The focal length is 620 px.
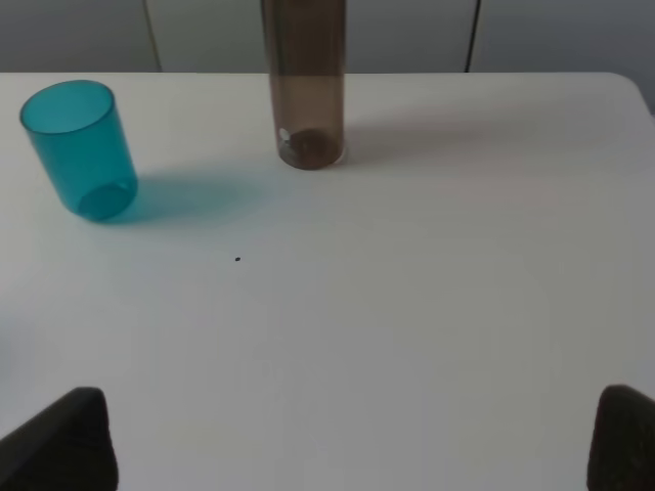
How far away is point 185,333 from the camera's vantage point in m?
0.452

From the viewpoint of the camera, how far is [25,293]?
1.576 feet

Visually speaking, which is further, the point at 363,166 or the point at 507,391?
the point at 363,166

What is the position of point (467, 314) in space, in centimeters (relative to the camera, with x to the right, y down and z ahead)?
(10.1, 5.0, 46.1)

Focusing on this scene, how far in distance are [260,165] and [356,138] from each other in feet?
0.321

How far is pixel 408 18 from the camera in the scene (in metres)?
0.805

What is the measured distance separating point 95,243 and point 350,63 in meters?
0.468

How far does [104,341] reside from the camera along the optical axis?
1.475 ft

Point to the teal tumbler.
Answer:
(79, 149)

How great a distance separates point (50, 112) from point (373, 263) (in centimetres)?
29.6

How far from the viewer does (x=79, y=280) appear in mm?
488

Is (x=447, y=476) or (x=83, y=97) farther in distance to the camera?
(x=83, y=97)

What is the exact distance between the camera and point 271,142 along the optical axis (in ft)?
1.975

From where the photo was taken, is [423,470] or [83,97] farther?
[83,97]

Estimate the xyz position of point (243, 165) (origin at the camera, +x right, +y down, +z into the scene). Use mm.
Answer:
(-81, -76, 581)

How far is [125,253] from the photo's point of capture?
0.507m

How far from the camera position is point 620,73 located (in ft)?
2.757
